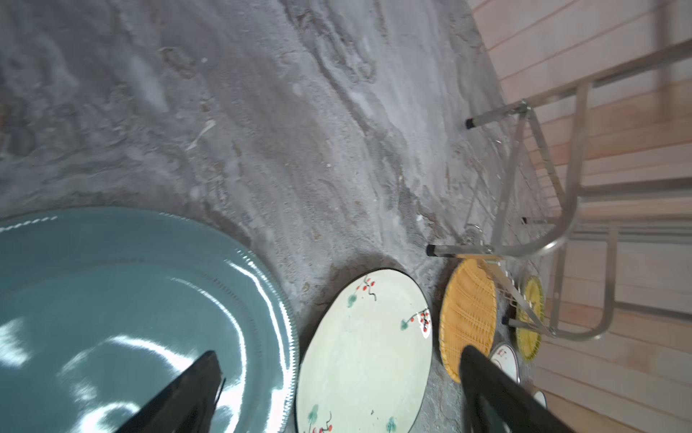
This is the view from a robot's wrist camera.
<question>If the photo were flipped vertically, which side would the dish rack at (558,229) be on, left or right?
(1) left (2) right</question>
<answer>(2) right</answer>
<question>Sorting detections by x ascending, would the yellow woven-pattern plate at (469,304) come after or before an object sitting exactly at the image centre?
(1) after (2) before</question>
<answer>(1) after</answer>
